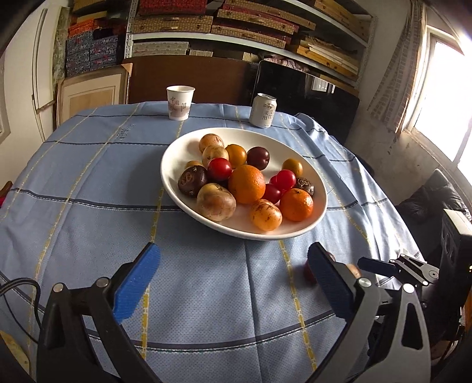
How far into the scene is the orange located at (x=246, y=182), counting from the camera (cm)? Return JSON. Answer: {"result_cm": 21.0}
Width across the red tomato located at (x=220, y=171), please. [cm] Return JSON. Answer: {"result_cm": 3.0}
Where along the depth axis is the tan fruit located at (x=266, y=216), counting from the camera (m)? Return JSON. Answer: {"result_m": 0.195}
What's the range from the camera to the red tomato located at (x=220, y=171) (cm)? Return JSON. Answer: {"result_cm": 22.1}
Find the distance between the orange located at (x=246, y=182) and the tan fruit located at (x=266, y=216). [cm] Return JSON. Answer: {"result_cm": 4.5}
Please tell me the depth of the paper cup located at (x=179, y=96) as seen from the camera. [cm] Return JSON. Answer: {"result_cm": 38.0}
